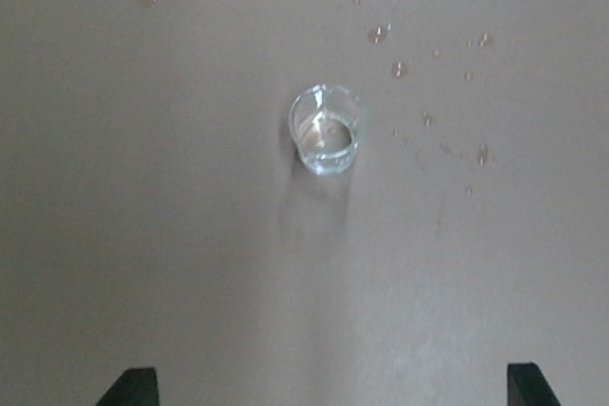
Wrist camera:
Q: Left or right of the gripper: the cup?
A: Left, judging by the image.
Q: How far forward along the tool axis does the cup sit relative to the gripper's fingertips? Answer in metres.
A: 0.294 meters in the pointing direction.
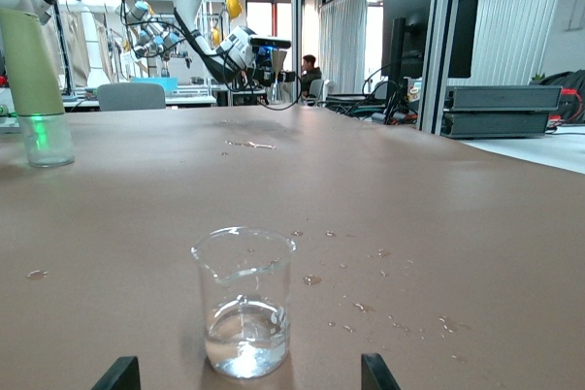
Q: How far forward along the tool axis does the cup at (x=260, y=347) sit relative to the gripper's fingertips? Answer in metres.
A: 0.022 meters in the pointing direction.
